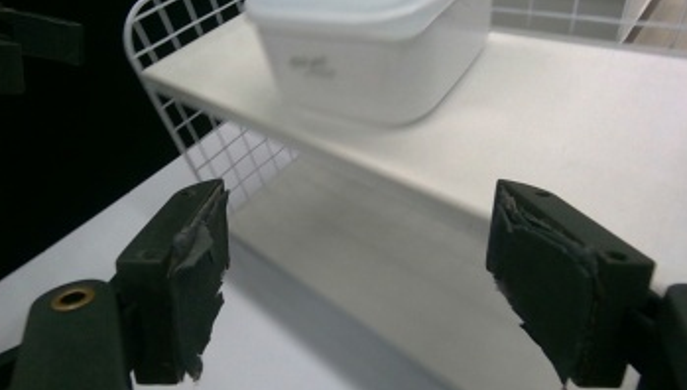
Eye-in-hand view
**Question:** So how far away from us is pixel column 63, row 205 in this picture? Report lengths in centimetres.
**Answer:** It's roughly 67.7 cm from the lens.

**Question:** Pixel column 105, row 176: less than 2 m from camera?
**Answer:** Yep.

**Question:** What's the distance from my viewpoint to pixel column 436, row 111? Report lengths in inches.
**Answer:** Approximately 9.8 in.

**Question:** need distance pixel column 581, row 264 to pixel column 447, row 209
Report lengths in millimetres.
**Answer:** Estimated: 130 mm.

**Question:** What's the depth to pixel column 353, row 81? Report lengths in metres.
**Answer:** It's roughly 0.229 m from the lens.

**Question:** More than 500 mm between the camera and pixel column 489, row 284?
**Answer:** Nope.

